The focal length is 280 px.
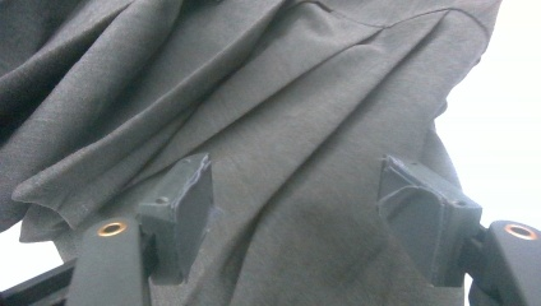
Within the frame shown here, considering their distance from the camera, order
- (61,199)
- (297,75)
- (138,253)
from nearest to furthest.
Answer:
(138,253) < (61,199) < (297,75)

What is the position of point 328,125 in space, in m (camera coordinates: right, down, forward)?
(0.041, -0.019, 0.195)

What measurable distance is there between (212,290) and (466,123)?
0.218m

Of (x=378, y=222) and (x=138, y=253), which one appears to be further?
(x=378, y=222)

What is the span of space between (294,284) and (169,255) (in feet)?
0.386

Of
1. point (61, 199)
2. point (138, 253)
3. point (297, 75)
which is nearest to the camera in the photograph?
point (138, 253)

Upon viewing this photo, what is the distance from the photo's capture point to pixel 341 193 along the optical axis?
182 millimetres

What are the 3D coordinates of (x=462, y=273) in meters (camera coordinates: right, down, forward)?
(0.051, 0.032, 0.073)

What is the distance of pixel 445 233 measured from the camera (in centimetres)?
7.0

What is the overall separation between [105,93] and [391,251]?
21.7cm

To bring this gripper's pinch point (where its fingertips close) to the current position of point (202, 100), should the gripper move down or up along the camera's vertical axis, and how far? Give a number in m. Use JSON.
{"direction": "up", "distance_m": 0.047}

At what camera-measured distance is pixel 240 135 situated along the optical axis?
20.2 centimetres

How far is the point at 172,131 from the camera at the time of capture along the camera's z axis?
7.81 inches

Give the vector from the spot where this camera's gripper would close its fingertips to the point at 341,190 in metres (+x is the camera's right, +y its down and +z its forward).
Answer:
(0.038, 0.018, 0.071)

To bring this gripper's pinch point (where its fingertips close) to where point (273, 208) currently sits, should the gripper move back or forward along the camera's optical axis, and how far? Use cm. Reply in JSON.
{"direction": "forward", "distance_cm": 6.8}

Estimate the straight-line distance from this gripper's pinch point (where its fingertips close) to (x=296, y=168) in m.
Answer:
0.075

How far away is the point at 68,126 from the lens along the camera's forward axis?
0.598ft

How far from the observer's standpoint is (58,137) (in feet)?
0.590

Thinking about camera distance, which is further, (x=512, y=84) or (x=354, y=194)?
(x=512, y=84)

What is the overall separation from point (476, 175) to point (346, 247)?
106 millimetres

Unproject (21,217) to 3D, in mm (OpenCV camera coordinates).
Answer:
(-160, 41, 176)

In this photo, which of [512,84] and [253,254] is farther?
[512,84]

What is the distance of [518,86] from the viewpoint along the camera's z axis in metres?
0.224

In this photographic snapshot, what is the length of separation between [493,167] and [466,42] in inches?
4.26

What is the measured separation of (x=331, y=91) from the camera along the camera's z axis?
210 millimetres

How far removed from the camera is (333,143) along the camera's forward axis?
199 millimetres

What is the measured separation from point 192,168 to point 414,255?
0.239 ft
